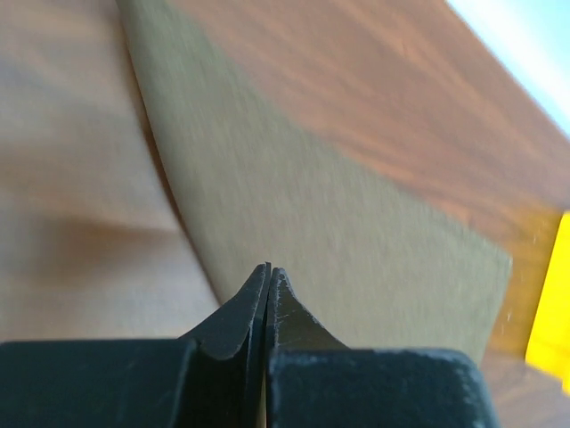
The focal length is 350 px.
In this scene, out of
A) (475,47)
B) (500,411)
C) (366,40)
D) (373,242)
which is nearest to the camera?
(366,40)

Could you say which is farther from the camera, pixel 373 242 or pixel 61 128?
pixel 373 242

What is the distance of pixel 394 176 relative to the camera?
0.898ft

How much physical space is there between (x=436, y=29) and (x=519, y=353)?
17.59 inches

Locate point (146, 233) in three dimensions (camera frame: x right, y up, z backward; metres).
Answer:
(-0.073, -0.008, -0.175)

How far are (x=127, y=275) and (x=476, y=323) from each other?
37.6cm

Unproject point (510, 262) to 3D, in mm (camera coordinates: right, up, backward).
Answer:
(267, -55, -417)

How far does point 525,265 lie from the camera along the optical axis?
0.44 metres

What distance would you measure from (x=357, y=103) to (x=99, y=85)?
0.523ft

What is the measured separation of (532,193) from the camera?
423mm

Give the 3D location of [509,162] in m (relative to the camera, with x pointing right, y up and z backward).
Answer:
(0.241, 0.059, -0.378)

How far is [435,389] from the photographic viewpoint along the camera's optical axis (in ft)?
0.10

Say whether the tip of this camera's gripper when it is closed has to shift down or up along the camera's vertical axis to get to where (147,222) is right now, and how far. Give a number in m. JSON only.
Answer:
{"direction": "up", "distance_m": 0.022}

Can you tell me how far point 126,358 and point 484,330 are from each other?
463 mm

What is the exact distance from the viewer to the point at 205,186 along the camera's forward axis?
18.8 cm

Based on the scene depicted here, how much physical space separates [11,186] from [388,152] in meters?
0.23

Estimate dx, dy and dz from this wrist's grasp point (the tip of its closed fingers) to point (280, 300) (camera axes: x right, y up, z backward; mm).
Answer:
(5, 0, 46)

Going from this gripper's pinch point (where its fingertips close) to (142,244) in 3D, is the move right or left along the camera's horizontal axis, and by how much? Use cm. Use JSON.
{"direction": "left", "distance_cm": 6.7}

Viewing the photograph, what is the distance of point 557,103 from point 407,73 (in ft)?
0.93

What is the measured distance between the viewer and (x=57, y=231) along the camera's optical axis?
15.3 cm

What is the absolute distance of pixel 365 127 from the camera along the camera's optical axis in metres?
0.25

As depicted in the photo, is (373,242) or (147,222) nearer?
(147,222)

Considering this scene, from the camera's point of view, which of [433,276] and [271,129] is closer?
[271,129]

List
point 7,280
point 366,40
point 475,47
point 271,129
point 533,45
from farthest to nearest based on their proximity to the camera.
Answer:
point 533,45 > point 475,47 > point 366,40 > point 271,129 > point 7,280

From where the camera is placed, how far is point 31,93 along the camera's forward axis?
0.463 feet

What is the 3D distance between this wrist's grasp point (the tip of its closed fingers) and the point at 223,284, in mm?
65

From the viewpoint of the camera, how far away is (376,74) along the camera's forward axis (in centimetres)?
24.6
